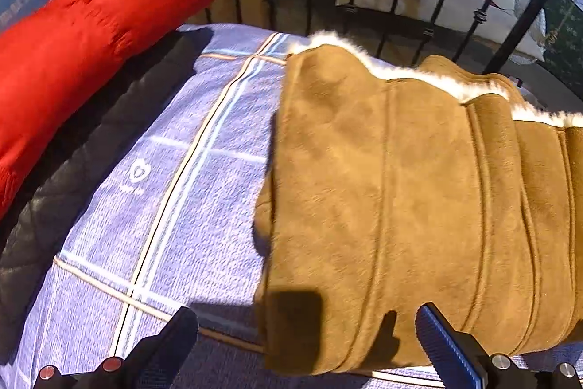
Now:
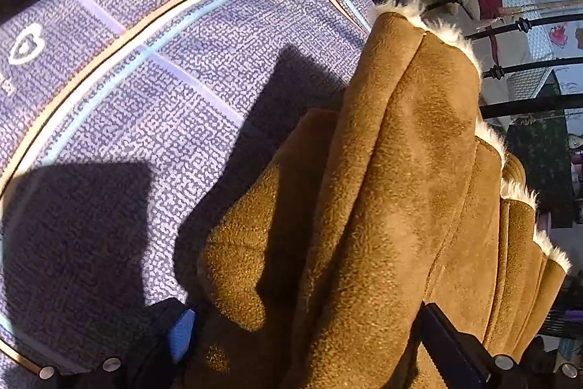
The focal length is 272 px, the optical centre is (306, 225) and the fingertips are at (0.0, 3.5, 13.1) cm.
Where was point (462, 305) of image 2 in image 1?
[437, 189]
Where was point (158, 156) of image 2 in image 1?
[231, 193]
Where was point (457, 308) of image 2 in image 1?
[433, 192]
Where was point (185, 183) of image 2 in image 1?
[248, 200]
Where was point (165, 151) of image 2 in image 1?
[234, 190]
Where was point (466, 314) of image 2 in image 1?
[445, 195]
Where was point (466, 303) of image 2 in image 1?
[441, 187]
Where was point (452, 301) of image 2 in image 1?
[424, 188]
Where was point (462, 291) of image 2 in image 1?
[433, 179]
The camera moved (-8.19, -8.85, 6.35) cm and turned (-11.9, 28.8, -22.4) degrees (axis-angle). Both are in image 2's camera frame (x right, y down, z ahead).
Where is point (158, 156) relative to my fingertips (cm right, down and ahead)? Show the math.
In image 1: (231, 193)
Lens distortion: significant, but it mostly cancels in the depth
With the camera's turn undone = (231, 193) rotated by (11.9, -28.8, 22.4) degrees = (75, 40)
Disparity in y = 40 - 156 = -116 px
Pixels from centre = 40 - 225 = -185 px
Depth = (focal length × move down - pixels from centre × move ahead) / disparity = (272 × (-8.85) - (-185) × 6.35) / (-116) = (-2407.2 - (-1174.75)) / (-116) = -1232.45 / (-116) = 10.6 cm
Right of the camera ≈ -6.6 cm
Down from the camera ≈ -3.1 cm
From the fingertips = (right, down, depth) - fingertips = (-6.6, -3.1, 10.6) - (0.0, 3.5, 13.1) = (-6.6, -6.6, -2.5) cm
Between the fingers? no
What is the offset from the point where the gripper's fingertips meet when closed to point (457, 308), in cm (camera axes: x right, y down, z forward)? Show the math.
In image 1: (433, 192)
Lens distortion: too large to triangulate
Depth ≈ 12.9 cm
Right of the camera ≈ 8.4 cm
Down from the camera ≈ 4.6 cm
From the fingertips = (right, down, depth) - fingertips = (8.4, 4.6, 12.9) - (0.0, 3.5, 13.1) = (8.4, 1.1, -0.2) cm
Between the fingers? no
